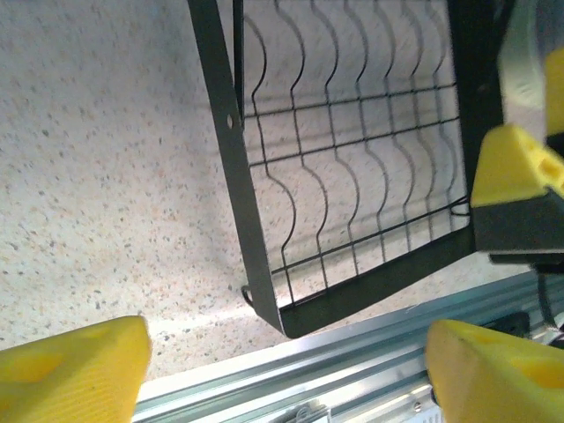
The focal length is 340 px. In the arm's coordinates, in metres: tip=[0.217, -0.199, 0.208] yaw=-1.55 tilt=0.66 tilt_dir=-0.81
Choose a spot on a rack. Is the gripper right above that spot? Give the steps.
Rack: at (349, 166)
Going straight down, the gripper lands at: (162, 245)
Offset right in the picture ≈ 0.177 m
Offset up in the picture ≈ 0.067 m
Picture right, in the arm's axes = (cos(yaw), sin(yaw)) = (cos(-1.55), sin(-1.55)) = (0.021, -1.000)
Picture up, in the arm's axes = (-sin(yaw), cos(yaw)) = (1.000, 0.021)
Move = offset right × picture right + offset up × picture up = 0.177 × (0.021, -1.000) + 0.067 × (1.000, 0.021) = (0.071, -0.176) m
Target = tip + move = (0.217, -0.199) + (0.071, -0.176) = (0.288, -0.375) m
Length of the move = √(0.071² + (-0.176)²) = 0.190 m
Lined up (within 0.02 m)? 0.190 ≥ 0.02, so no
